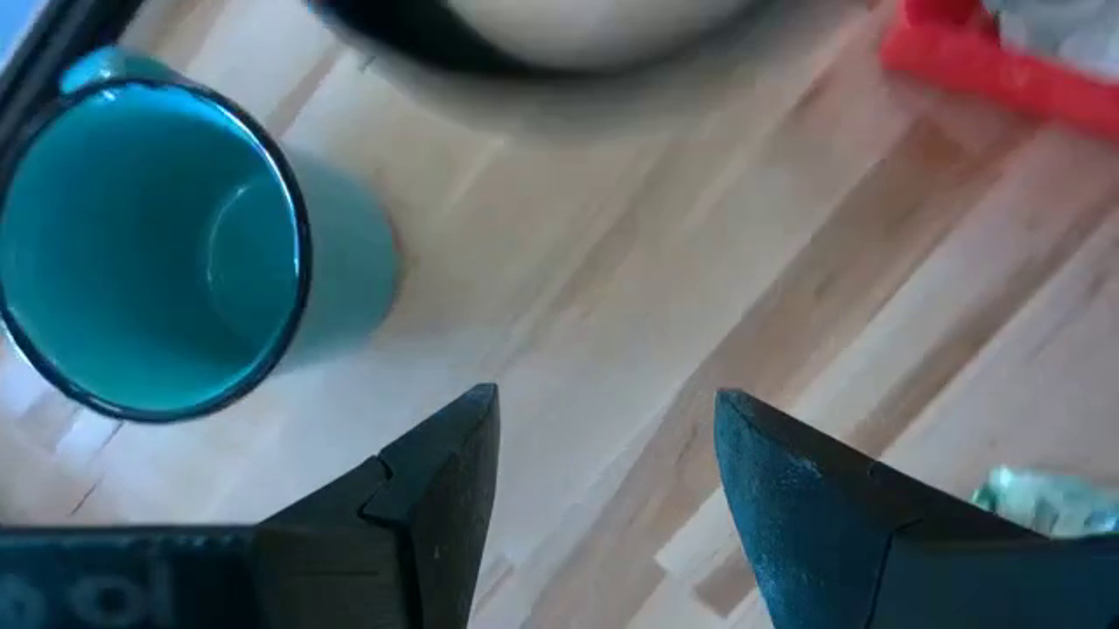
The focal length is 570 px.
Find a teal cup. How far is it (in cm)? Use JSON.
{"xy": [200, 254], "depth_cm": 25.9}
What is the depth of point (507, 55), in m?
0.261
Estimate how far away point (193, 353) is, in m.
0.234
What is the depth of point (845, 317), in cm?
25.3
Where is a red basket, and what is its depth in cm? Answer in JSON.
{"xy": [941, 46], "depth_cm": 19.9}
